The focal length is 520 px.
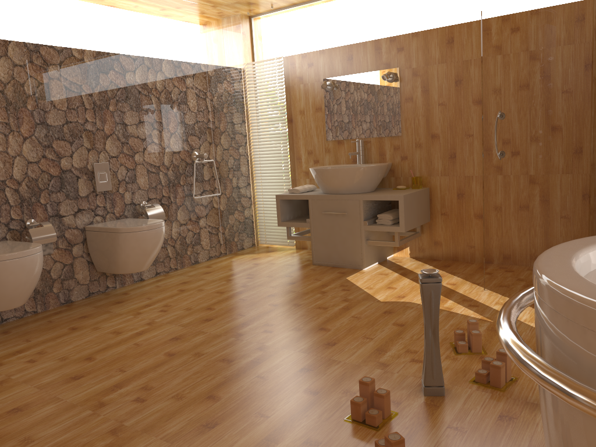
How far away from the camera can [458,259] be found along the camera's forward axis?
3989 mm

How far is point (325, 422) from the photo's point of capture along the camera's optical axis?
1.82 m

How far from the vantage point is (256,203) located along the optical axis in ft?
16.6

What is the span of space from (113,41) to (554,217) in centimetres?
322

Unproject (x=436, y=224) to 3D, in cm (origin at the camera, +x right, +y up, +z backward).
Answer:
(109, -1, -404)

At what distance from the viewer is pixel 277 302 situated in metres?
3.23

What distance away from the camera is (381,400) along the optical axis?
1.81 metres

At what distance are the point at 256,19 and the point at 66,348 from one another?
3.48 meters

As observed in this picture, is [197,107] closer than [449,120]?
No

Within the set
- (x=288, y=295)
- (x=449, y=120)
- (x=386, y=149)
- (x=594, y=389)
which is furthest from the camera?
(x=386, y=149)

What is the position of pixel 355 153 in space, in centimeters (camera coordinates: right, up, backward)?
(46, 57, -418)

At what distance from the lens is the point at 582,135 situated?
3160 mm

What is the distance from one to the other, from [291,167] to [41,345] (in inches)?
104

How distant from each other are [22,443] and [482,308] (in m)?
2.29

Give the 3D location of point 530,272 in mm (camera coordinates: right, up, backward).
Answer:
(1438, -301, -3192)

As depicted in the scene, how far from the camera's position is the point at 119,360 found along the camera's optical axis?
2.49 meters

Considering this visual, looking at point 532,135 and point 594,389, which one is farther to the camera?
point 532,135

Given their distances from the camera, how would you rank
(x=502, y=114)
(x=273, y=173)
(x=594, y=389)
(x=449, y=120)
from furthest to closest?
(x=273, y=173), (x=449, y=120), (x=502, y=114), (x=594, y=389)

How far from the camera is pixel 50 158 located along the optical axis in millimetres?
3361

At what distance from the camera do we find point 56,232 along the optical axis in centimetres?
341

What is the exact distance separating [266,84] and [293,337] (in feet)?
9.35

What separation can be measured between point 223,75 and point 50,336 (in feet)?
8.93

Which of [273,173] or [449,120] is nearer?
[449,120]
